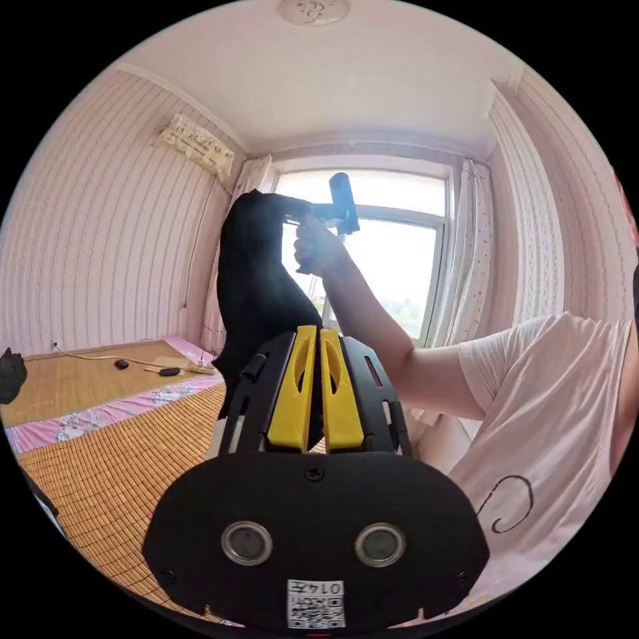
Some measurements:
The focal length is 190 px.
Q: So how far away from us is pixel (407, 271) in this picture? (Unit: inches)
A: Pixel (407, 271) sits about 74.8 in away.
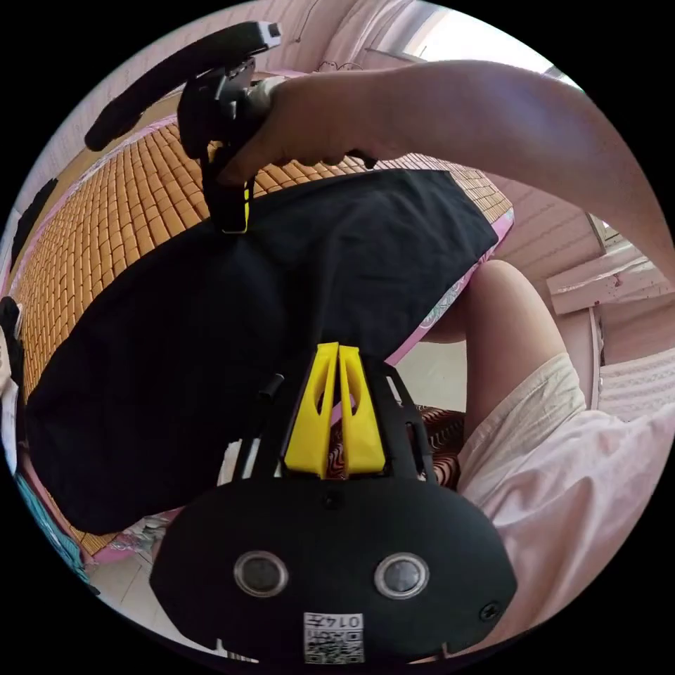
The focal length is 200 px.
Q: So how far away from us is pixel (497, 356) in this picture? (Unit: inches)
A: Pixel (497, 356) sits about 10.8 in away.
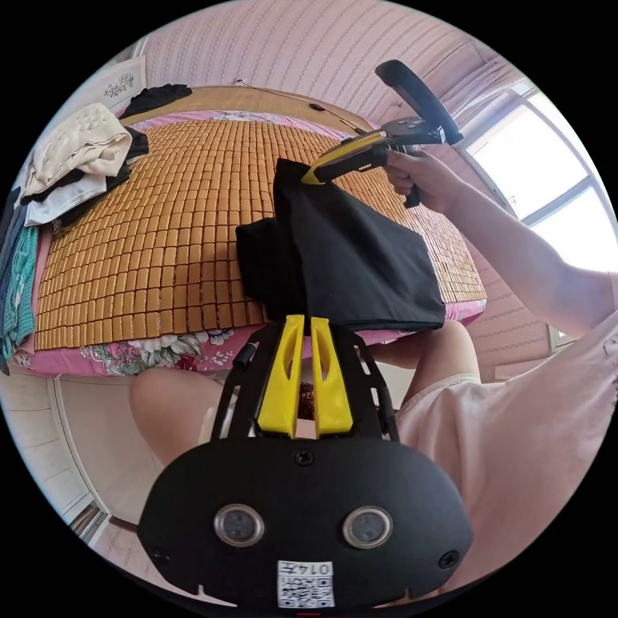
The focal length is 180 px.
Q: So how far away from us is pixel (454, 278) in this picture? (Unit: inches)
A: Pixel (454, 278) sits about 26.6 in away.
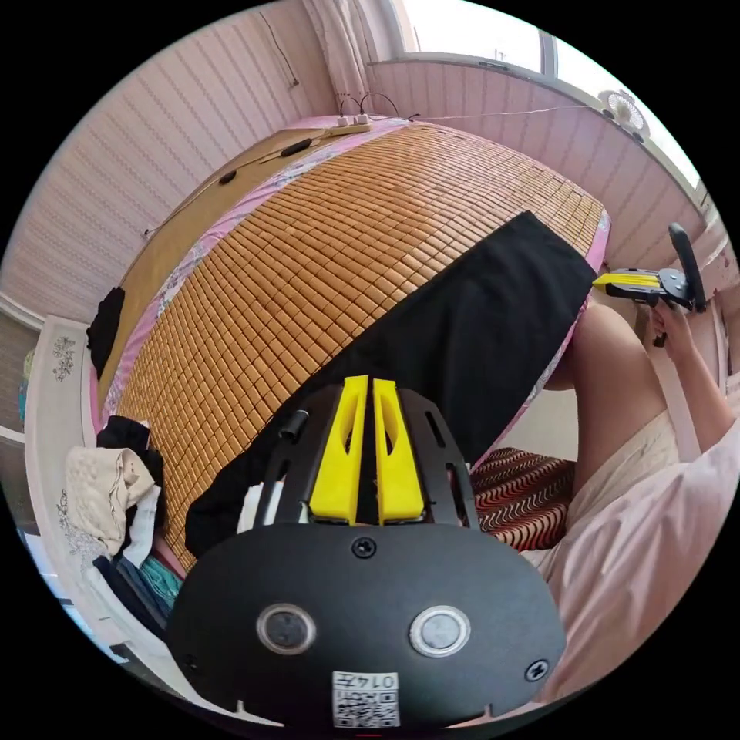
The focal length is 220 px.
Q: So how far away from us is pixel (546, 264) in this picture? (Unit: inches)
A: Pixel (546, 264) sits about 14.2 in away.
